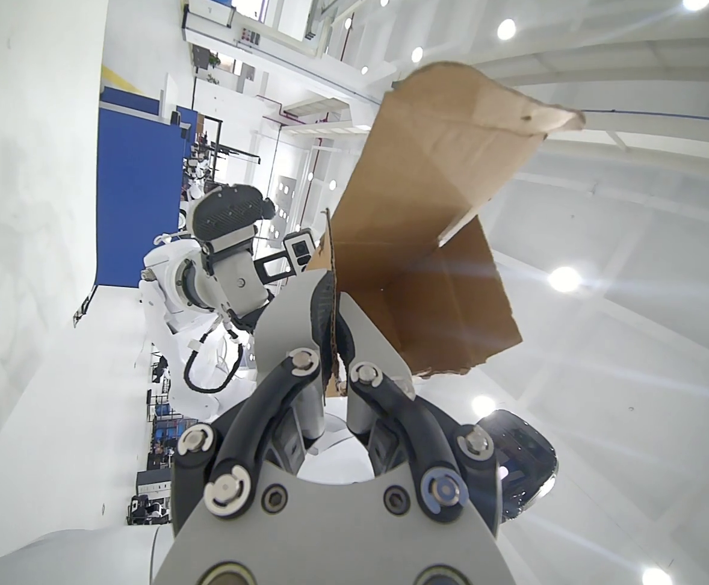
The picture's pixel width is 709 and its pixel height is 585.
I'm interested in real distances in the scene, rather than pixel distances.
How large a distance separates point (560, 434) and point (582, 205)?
3514 millimetres

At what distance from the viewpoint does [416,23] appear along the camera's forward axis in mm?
5618

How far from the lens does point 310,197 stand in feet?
27.951

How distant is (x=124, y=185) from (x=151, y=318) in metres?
0.790

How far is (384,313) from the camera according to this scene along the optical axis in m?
0.253

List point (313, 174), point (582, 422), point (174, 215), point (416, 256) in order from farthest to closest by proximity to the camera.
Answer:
point (313, 174), point (582, 422), point (174, 215), point (416, 256)

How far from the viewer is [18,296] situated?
0.273 metres

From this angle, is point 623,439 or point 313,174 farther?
point 313,174

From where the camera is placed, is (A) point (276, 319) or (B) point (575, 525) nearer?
(A) point (276, 319)

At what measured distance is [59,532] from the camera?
303 mm

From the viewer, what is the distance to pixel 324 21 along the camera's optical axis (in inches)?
230.35

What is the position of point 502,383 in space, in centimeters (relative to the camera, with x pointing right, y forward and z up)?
(266.5, 527.2, -163.3)

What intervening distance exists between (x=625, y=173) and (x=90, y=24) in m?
5.550

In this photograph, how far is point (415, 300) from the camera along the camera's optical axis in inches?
8.96

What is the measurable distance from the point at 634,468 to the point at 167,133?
602.4 centimetres

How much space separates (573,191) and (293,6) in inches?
251.05

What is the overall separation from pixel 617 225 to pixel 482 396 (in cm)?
347.1

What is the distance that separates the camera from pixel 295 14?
570.2 centimetres

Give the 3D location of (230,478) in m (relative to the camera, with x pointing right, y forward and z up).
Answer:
(-0.025, 0.055, -0.038)

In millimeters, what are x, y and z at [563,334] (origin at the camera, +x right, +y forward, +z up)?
(3220, 4518, -642)

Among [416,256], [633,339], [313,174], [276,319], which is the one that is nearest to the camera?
[276,319]

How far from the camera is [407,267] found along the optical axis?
0.220 metres

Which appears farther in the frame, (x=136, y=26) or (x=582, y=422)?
(x=582, y=422)
